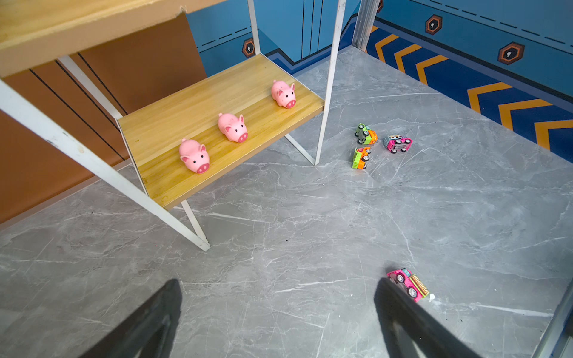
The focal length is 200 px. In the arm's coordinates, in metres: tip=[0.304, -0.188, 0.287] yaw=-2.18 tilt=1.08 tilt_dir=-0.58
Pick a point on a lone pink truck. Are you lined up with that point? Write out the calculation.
Lone pink truck: pixel (408, 284)
Spot straight below the gripper: (284, 315)
Error right in the picture ~ 0.194 m
Error up in the picture ~ 0.035 m
Picture right, in the arm's axes = (cos(yaw), sin(yaw)) = (cos(-2.18), sin(-2.18)) = (-0.572, -0.820)
Picture up, in the arm's axes = (-sin(yaw), cos(yaw)) = (0.820, -0.572)
Move = error right * picture right + error up * picture up = 0.194 * (-0.572, -0.820) + 0.035 * (0.820, -0.572) = (-0.082, -0.179) m
Goal = tip + move = (0.304, -0.188) + (-0.082, -0.179) = (0.222, -0.367) m
Length of the move = sqrt((-0.082)**2 + (-0.179)**2) = 0.197 m
Lined up (within 0.02 m)? 0.197 >= 0.02, so no
